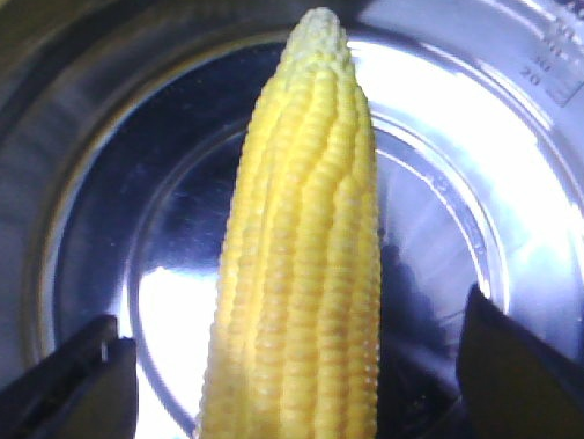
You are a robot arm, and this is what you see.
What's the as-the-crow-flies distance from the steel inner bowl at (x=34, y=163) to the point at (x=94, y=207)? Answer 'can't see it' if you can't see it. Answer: The distance is about 2.8 centimeters.
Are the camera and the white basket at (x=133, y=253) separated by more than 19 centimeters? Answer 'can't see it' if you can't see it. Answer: can't see it
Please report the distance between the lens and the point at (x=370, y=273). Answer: Roughly 16.3 centimeters.
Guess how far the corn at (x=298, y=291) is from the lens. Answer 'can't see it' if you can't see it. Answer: Around 15.4 centimeters.
